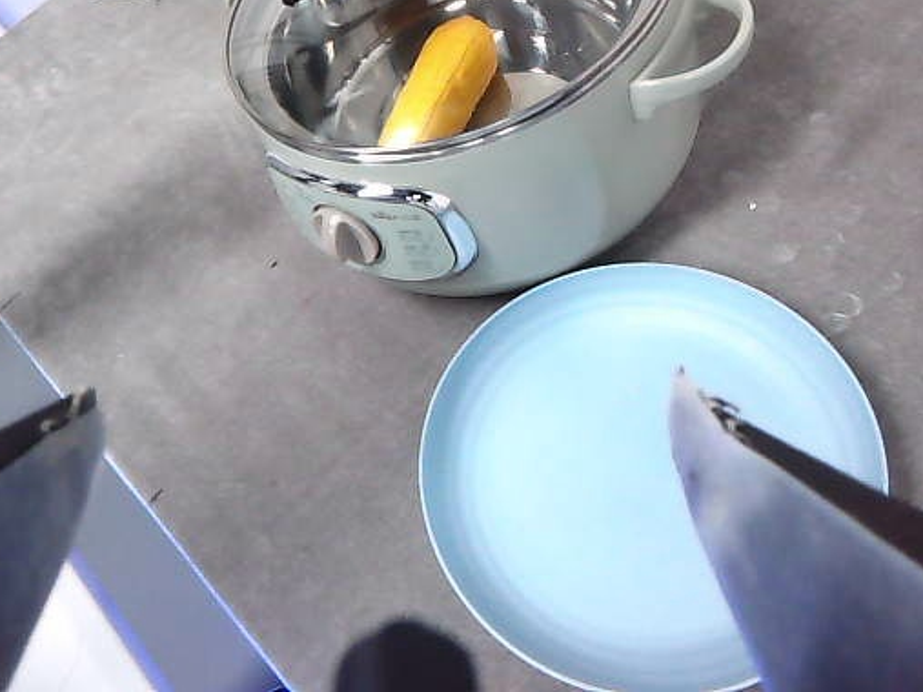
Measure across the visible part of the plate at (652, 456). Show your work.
True size ≈ 20.1 cm
Edges: (515, 652), (760, 290)
Size in the image = √((760 - 515)² + (652 - 290)²) = 437 px
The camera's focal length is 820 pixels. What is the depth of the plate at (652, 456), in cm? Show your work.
Distance = focal length × true size / size in the image = 820 × 20.1 / 437 = 37.7 cm
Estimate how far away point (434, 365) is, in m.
0.458
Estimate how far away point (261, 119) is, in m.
0.414
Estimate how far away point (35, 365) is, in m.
0.558
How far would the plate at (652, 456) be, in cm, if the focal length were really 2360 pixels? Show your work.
Distance = focal length × true size / size in the image = 2360 × 20.1 / 437 = 108.5 cm
